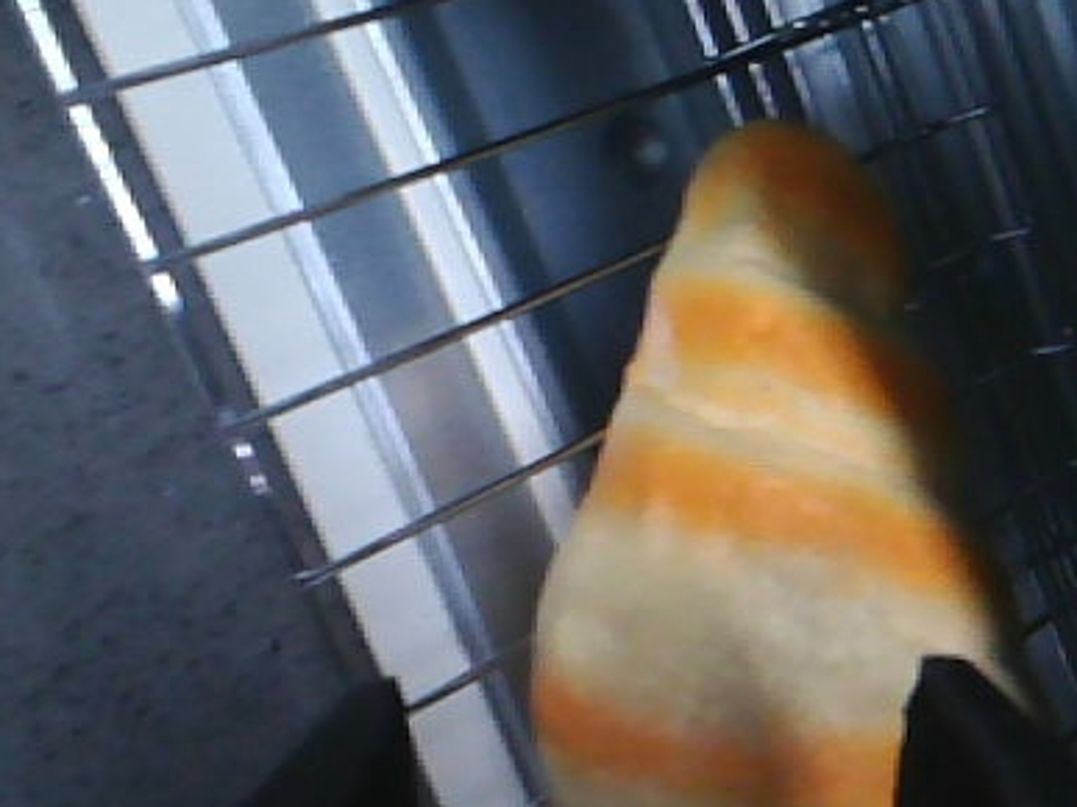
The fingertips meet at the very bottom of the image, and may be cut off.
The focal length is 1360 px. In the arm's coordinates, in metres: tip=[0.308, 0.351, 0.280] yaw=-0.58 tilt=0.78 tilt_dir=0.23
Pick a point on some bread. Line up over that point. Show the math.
Bread: pixel (761, 569)
Spot straight below the gripper: (178, 721)
Error right in the picture ≈ 0.043 m
Error up in the picture ≈ 0.020 m
Picture right, in the arm's axes = (cos(yaw), sin(yaw)) = (cos(-0.58), sin(-0.58)) = (0.836, -0.548)
Picture up, in the arm's axes = (-sin(yaw), cos(yaw)) = (0.548, 0.836)
Move = error right × picture right + error up × picture up = 0.043 × (0.836, -0.548) + 0.020 × (0.548, 0.836) = (0.047, -0.007) m
Goal = tip + move = (0.308, 0.351) + (0.047, -0.007) = (0.355, 0.344) m
Distance to move = √(0.047² + (-0.007)²) = 0.048 m
Lined up already (within 0.02 m)? 0.048 ≥ 0.02, so no
